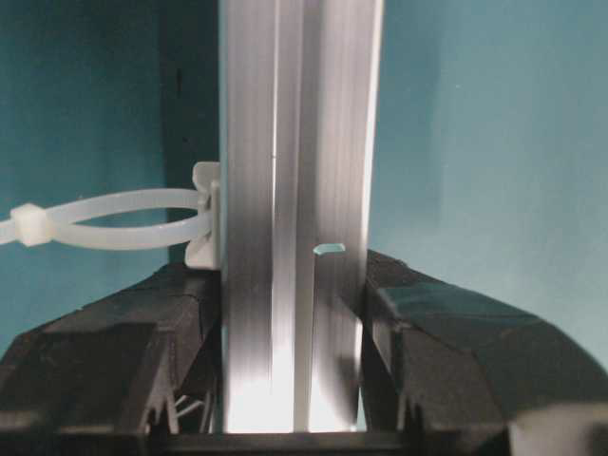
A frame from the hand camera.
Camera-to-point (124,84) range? 16.6 cm
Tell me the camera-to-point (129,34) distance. 16.2 cm
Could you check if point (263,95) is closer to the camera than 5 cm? No
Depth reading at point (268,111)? 11.6 cm
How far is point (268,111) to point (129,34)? 6.7 cm
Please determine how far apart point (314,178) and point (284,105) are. 1.5 cm
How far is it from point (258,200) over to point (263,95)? 2.0 cm
